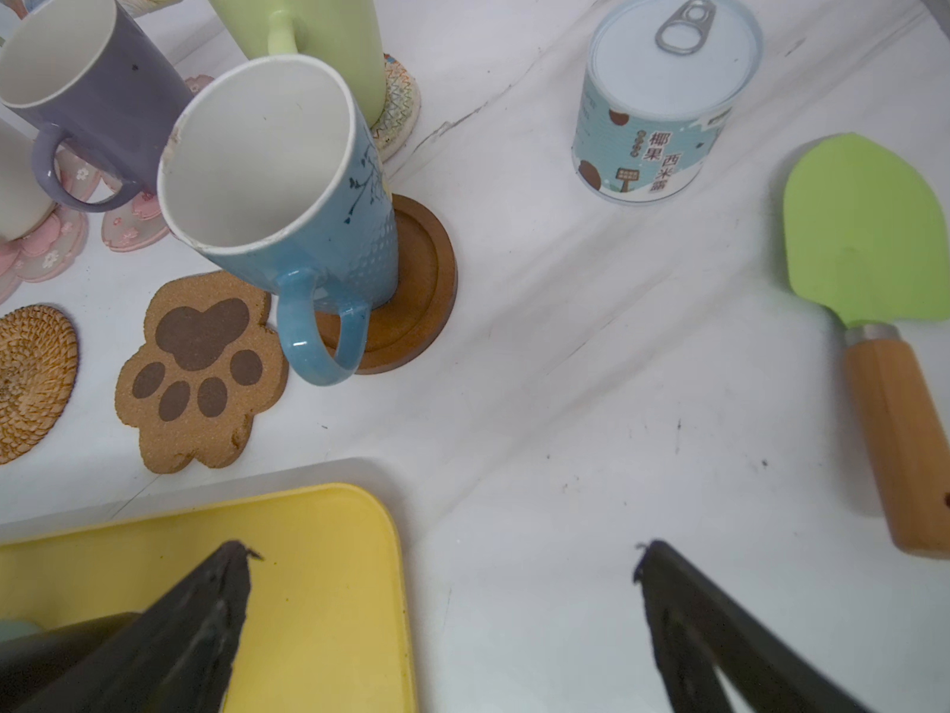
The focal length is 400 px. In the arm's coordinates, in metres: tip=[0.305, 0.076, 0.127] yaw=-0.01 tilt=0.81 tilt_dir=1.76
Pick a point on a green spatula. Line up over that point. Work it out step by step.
Green spatula: pixel (864, 224)
Where the gripper would land: (481, 520)
Gap right in the picture ≈ 0.199 m
Gap up in the picture ≈ 0.131 m
Picture right, in the arm's axes = (cos(yaw), sin(yaw)) = (cos(-0.01), sin(-0.01)) = (1.000, -0.010)
Picture up, in the arm's axes = (-sin(yaw), cos(yaw)) = (0.010, 1.000)
Move = gap right × picture right + gap up × picture up = 0.199 × (1.000, -0.010) + 0.131 × (0.010, 1.000) = (0.200, 0.129) m
Goal = tip + move = (0.305, 0.076) + (0.200, 0.129) = (0.505, 0.205) m
Length of the move = √(0.200² + 0.129²) = 0.238 m
Lined up already (within 0.02 m)? 0.238 ≥ 0.02, so no
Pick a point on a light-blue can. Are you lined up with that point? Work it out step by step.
Light-blue can: pixel (674, 53)
Where the gripper would land: (481, 520)
Gap right in the picture ≈ 0.103 m
Gap up in the picture ≈ 0.193 m
Picture right, in the arm's axes = (cos(yaw), sin(yaw)) = (cos(-0.01), sin(-0.01)) = (1.000, -0.010)
Picture up, in the arm's axes = (-sin(yaw), cos(yaw)) = (0.010, 1.000)
Move = gap right × picture right + gap up × picture up = 0.103 × (1.000, -0.010) + 0.193 × (0.010, 1.000) = (0.105, 0.192) m
Goal = tip + move = (0.305, 0.076) + (0.105, 0.192) = (0.410, 0.268) m
Length of the move = √(0.105² + 0.192²) = 0.219 m
Lined up (within 0.02 m)? 0.219 ≥ 0.02, so no
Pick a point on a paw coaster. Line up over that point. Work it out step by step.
Paw coaster: pixel (207, 372)
Where the gripper would land: (481, 520)
Gap right in the picture ≈ -0.167 m
Gap up in the picture ≈ 0.077 m
Picture right, in the arm's axes = (cos(yaw), sin(yaw)) = (cos(-0.01), sin(-0.01)) = (1.000, -0.010)
Picture up, in the arm's axes = (-sin(yaw), cos(yaw)) = (0.010, 1.000)
Move = gap right × picture right + gap up × picture up = -0.167 × (1.000, -0.010) + 0.077 × (0.010, 1.000) = (-0.166, 0.079) m
Goal = tip + move = (0.305, 0.076) + (-0.166, 0.079) = (0.139, 0.155) m
Length of the move = √((-0.166)² + 0.079²) = 0.184 m
Lined up already (within 0.02 m)? 0.184 ≥ 0.02, so no
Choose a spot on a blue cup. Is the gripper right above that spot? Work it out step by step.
Blue cup: pixel (282, 172)
Where the gripper would land: (481, 520)
Gap right in the picture ≈ -0.085 m
Gap up in the picture ≈ 0.151 m
Picture right, in the arm's axes = (cos(yaw), sin(yaw)) = (cos(-0.01), sin(-0.01)) = (1.000, -0.010)
Picture up, in the arm's axes = (-sin(yaw), cos(yaw)) = (0.010, 1.000)
Move = gap right × picture right + gap up × picture up = -0.085 × (1.000, -0.010) + 0.151 × (0.010, 1.000) = (-0.083, 0.152) m
Goal = tip + move = (0.305, 0.076) + (-0.083, 0.152) = (0.222, 0.228) m
Length of the move = √((-0.083)² + 0.152²) = 0.173 m
Lined up (within 0.02 m)? 0.173 ≥ 0.02, so no
